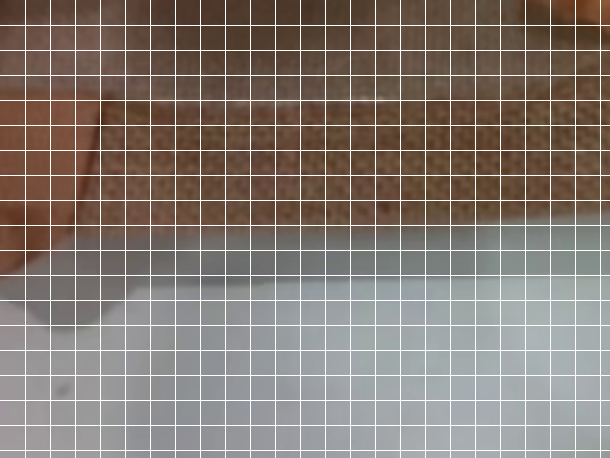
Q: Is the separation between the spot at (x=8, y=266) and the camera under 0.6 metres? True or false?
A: true
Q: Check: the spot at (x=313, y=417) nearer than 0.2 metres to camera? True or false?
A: false
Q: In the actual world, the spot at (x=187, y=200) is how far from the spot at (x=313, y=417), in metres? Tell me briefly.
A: Around 0.05 metres.
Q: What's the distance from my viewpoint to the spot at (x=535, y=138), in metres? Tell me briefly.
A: Somewhere near 0.23 metres.
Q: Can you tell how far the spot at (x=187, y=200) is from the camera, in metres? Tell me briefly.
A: Estimated at 0.24 metres.
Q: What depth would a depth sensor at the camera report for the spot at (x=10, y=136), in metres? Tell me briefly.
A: Its depth is about 0.26 metres.
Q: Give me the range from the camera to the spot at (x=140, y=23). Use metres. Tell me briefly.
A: Around 0.27 metres.
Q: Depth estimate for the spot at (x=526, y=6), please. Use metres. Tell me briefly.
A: The camera is 0.24 metres from the spot at (x=526, y=6).
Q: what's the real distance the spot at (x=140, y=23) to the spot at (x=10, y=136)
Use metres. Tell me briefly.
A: Around 0.04 metres, point to point.
